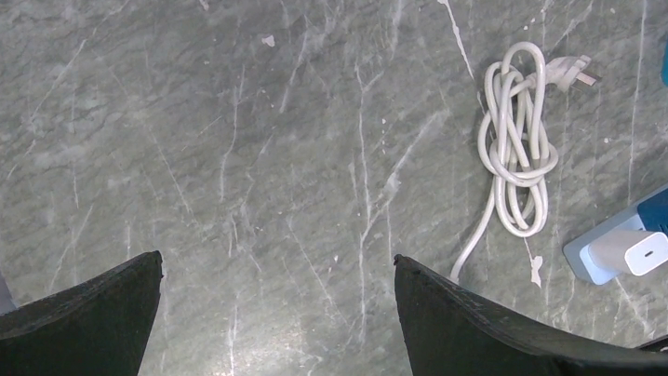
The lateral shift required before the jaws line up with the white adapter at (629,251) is 11.9in to the right.
